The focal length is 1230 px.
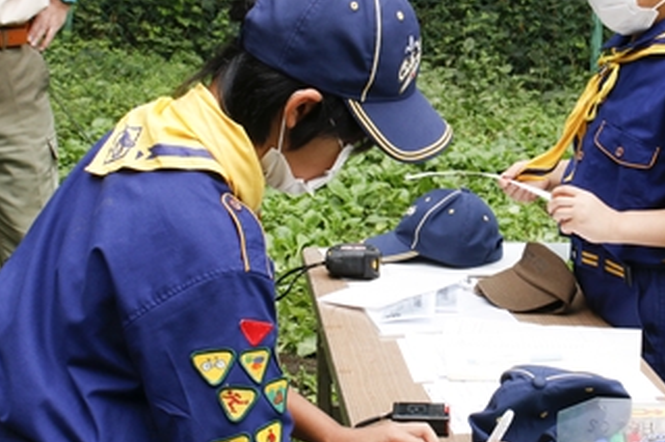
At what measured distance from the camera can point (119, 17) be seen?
360 inches

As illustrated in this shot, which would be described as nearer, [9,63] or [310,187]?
[310,187]

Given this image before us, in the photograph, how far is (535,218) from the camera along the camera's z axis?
554 cm

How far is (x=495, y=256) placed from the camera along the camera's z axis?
291 cm

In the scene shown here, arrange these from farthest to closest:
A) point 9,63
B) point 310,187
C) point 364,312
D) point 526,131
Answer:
point 526,131, point 9,63, point 364,312, point 310,187

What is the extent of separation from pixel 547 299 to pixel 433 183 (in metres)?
3.39

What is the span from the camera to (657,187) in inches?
99.1

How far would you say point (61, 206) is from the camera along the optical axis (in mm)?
1629

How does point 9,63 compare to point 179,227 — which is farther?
point 9,63

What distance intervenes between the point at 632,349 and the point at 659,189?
39 centimetres

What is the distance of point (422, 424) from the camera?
1.91 m

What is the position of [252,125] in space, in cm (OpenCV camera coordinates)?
(-10, -12, 161)

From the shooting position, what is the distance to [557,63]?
870cm

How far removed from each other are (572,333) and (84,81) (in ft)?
19.5

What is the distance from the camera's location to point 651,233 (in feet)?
7.93

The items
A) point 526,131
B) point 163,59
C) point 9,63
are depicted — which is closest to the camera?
point 9,63

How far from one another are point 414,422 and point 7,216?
1996 millimetres

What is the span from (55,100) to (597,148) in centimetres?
514

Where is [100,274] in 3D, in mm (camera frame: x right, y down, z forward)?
(-277, 65, 1491)

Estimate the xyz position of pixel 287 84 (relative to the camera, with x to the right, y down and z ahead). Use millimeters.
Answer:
(-57, -177, 1589)

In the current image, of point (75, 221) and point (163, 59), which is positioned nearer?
point (75, 221)

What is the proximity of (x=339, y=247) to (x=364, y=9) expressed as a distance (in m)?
1.28

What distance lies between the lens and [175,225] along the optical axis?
1.46 metres
